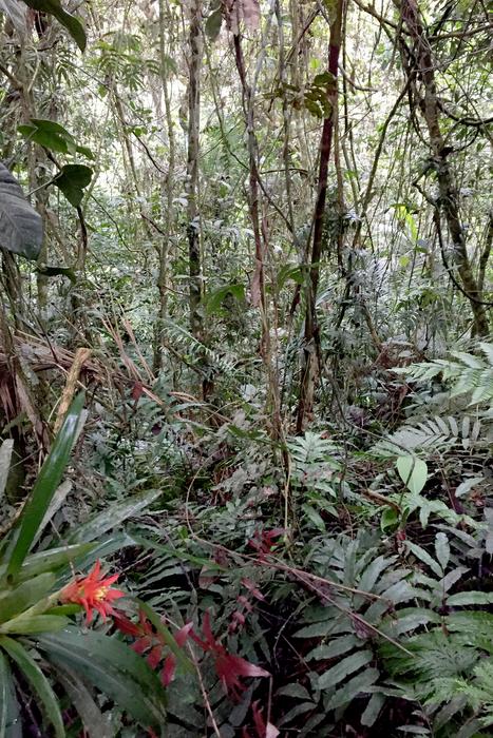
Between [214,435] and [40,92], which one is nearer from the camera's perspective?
[214,435]

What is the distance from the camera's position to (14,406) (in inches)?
43.9

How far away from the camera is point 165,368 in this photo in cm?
202

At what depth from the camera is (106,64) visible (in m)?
2.15

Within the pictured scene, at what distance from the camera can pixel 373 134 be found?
3.30m

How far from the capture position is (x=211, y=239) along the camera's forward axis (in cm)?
217

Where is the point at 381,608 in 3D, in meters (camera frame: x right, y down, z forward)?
(0.20, 0.36, 0.79)

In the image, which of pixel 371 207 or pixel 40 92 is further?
pixel 371 207

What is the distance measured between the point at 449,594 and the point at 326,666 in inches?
9.8

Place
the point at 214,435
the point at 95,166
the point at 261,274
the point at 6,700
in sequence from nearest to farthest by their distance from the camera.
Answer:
the point at 6,700
the point at 261,274
the point at 214,435
the point at 95,166

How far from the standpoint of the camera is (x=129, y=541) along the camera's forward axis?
84 centimetres

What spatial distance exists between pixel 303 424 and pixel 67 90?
186 centimetres

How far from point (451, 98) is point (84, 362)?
7.25ft

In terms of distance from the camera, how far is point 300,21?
1.66 metres

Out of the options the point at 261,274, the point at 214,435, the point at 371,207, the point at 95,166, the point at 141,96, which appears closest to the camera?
the point at 261,274

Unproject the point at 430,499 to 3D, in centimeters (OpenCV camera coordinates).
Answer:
(39, 28, 113)

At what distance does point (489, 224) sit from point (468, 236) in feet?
0.32

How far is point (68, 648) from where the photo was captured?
2.27ft

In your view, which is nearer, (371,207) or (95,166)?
(95,166)

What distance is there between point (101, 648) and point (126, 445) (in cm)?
73

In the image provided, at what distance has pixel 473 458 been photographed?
1.16m

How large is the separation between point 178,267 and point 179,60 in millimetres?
1419

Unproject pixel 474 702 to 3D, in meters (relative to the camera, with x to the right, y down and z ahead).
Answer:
(0.27, 0.39, 0.62)
